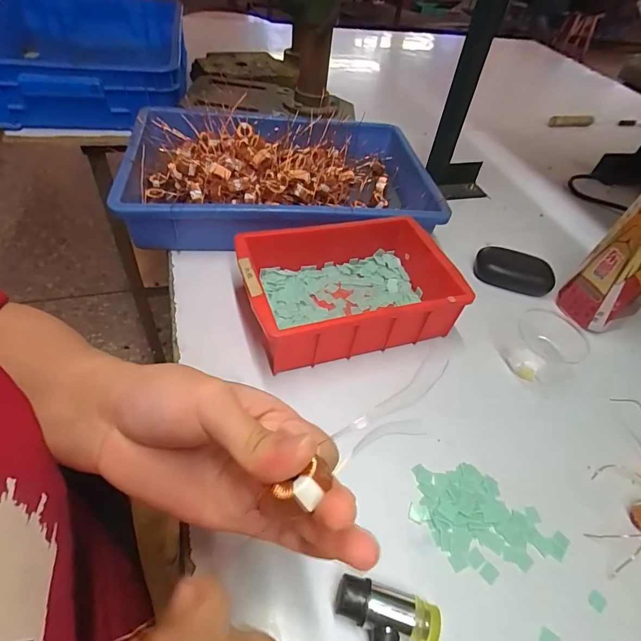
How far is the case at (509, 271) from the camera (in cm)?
48.1
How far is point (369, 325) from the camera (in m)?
0.36
